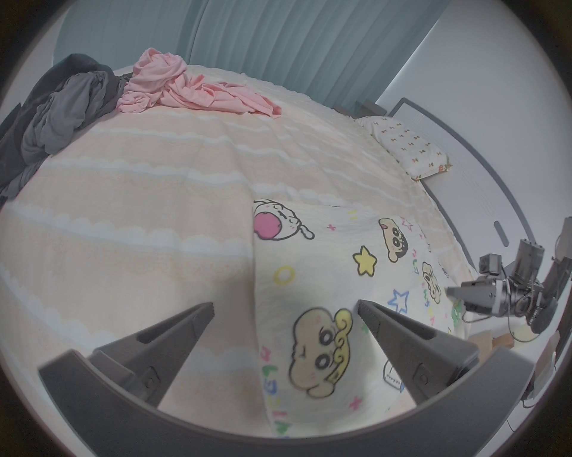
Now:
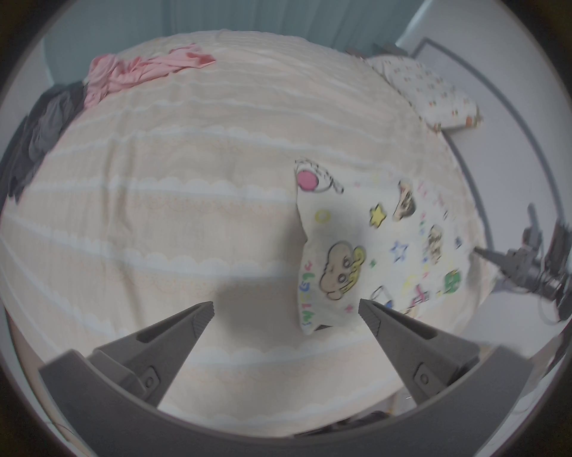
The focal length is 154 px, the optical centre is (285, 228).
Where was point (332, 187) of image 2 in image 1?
moved
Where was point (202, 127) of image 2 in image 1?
[348, 200]
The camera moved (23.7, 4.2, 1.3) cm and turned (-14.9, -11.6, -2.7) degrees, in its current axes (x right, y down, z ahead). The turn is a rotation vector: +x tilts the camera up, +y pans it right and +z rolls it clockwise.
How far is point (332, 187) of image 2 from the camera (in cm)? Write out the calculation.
Same point in image 1: it moved, so can't triangulate
Estimated depth: about 13.3 cm
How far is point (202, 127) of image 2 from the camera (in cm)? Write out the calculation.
Same point in image 1: (348, 200)
Lens distortion: too large to triangulate
Estimated depth: about 15.9 cm
